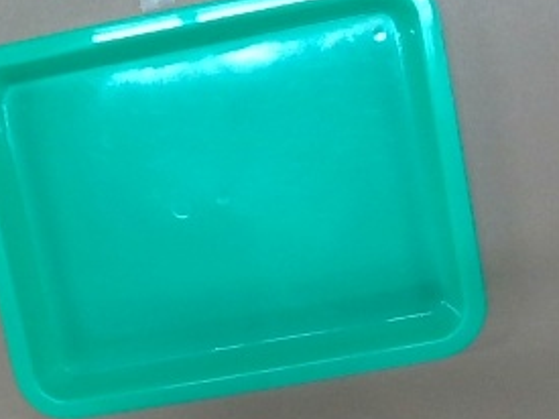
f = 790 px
[INFO] point column 368, row 184 depth from viewpoint: 556 millimetres
[INFO] measured depth of point column 82, row 129: 559 millimetres
[INFO] viewer distance to point column 340, row 324: 572 millimetres
[INFO] point column 202, row 415 depth (from camera): 591 millimetres
